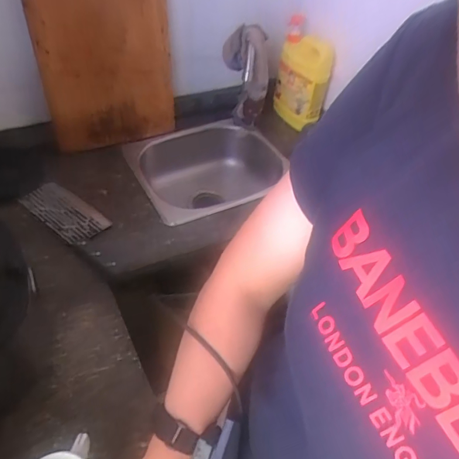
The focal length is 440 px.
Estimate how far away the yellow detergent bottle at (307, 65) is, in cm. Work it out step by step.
Endpoints: (304, 15), (281, 118)
Real span ≈ 26.1 cm
Span in pixels = sqrt((304 - 281)^2 + (118 - 15)^2) = 106 px
Depth = focal length * real span / span in pixels = 440 * 26.1 / 106 = 108.3 cm
